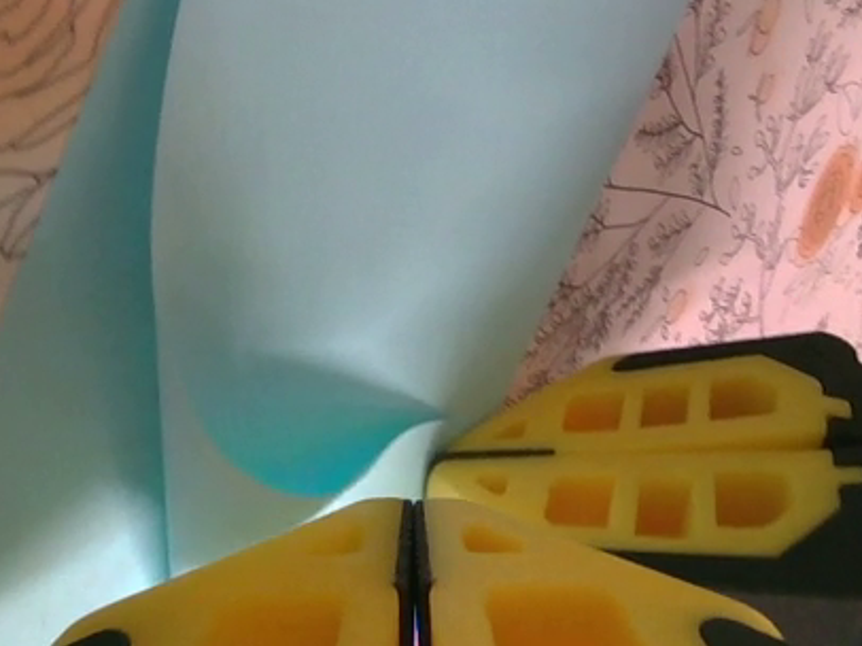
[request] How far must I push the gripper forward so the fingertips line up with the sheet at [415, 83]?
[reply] Roughly 0.035 meters
